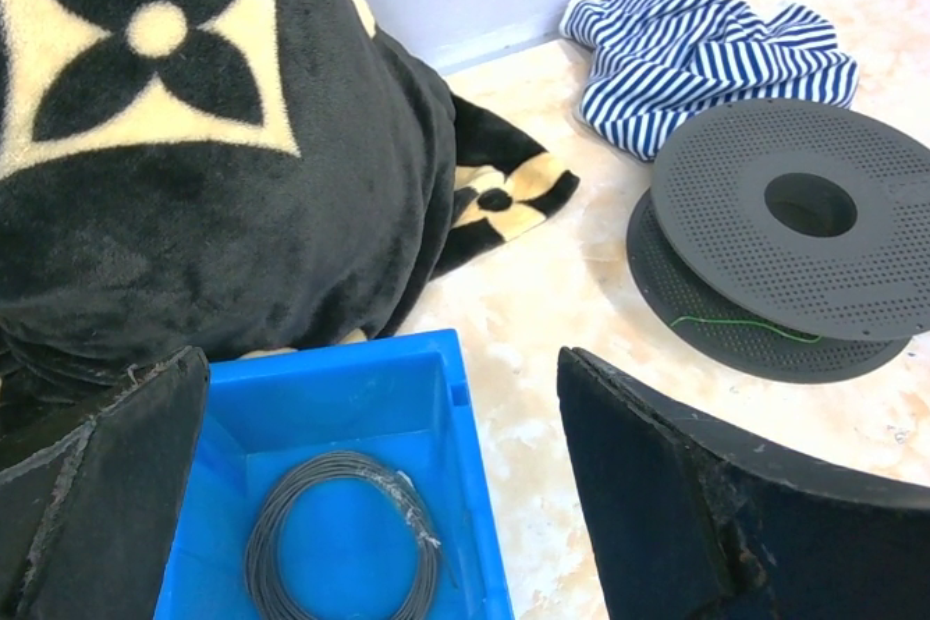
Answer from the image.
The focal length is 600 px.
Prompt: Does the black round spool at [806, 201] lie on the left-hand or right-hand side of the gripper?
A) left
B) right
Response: B) right

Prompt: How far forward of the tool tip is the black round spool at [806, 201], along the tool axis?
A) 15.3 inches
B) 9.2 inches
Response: B) 9.2 inches

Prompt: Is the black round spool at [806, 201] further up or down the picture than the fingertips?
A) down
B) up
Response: B) up

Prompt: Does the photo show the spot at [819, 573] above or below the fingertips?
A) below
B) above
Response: A) below

